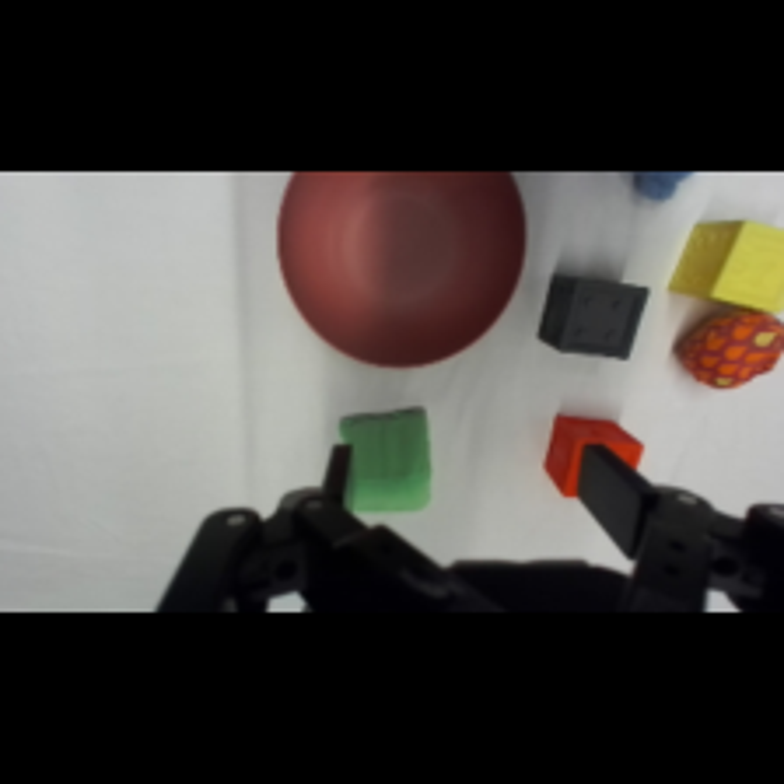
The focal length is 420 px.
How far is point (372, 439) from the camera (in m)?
0.381
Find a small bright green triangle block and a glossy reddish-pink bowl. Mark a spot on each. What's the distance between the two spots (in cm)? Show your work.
Small bright green triangle block: pixel (386, 460), depth: about 37.6 cm
Glossy reddish-pink bowl: pixel (404, 264), depth: about 35.6 cm
Offset across the image: about 16.9 cm
Depth offset = 37.6 - 35.6 = 2.0 cm
Total distance = sqrt(offset across the image^2 + depth offset^2) = sqrt(16.9^2 + 2.0^2) = 17.0 cm
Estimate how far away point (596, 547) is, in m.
0.446
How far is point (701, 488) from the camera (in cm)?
42.2
